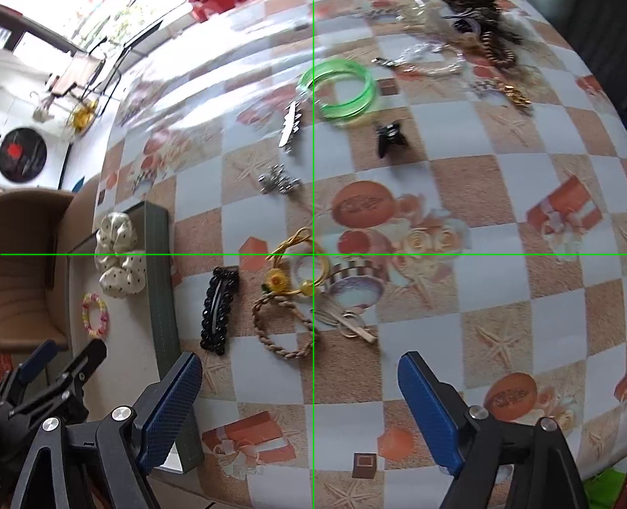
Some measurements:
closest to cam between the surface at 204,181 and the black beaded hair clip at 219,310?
the black beaded hair clip at 219,310
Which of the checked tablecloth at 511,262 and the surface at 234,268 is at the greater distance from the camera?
the surface at 234,268
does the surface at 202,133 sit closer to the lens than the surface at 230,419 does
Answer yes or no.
no
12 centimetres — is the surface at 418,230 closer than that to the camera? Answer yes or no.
no
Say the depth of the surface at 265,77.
28.7 centimetres
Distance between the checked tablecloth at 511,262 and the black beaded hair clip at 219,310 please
25.4 centimetres
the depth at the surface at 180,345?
25.2 centimetres
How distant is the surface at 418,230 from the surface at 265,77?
25.2 centimetres
